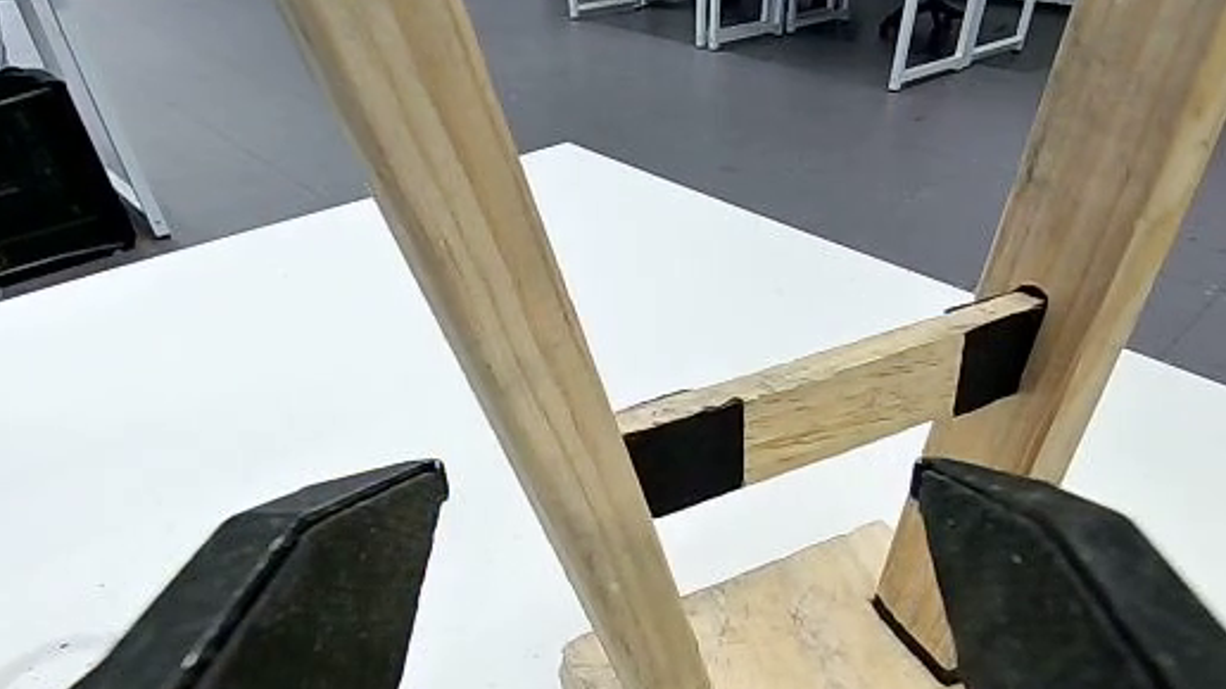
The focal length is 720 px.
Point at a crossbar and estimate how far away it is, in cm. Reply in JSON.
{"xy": [825, 405], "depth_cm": 15.7}
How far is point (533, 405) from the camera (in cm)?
10.9
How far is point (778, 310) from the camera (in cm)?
46.9
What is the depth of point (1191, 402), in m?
0.39
